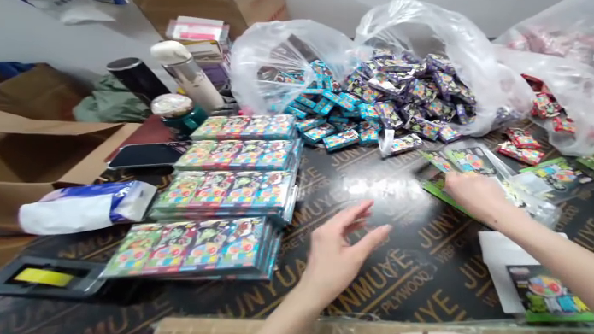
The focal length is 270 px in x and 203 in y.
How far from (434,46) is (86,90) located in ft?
5.91

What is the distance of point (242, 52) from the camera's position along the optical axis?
0.55 metres

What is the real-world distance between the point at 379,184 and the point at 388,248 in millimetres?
151

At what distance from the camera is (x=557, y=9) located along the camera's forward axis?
457 mm

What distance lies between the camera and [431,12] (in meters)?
0.47

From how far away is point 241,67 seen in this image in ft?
1.89

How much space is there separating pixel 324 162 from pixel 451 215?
291 mm

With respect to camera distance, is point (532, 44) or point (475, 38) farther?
point (532, 44)

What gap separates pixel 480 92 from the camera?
492 millimetres

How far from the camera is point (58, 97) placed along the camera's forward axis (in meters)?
1.58

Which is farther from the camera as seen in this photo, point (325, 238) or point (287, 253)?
point (287, 253)

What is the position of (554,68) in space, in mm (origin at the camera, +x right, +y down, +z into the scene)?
(515, -255, 399)

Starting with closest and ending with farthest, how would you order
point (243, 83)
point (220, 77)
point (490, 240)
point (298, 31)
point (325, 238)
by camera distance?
point (325, 238) → point (490, 240) → point (298, 31) → point (243, 83) → point (220, 77)

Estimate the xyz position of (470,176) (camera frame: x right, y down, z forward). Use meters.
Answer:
(0.263, 0.024, 0.371)

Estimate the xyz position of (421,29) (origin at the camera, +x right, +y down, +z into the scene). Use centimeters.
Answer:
(33.7, -50.3, 61.6)

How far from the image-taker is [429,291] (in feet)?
1.33

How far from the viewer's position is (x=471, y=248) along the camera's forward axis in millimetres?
425

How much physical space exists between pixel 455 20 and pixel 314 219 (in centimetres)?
61.4

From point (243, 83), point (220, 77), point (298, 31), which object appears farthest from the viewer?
point (220, 77)

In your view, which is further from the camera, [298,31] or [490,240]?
[298,31]

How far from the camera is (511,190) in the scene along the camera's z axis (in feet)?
1.52

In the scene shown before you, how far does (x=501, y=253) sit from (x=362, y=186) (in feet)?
0.90

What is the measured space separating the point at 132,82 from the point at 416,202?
0.70 metres
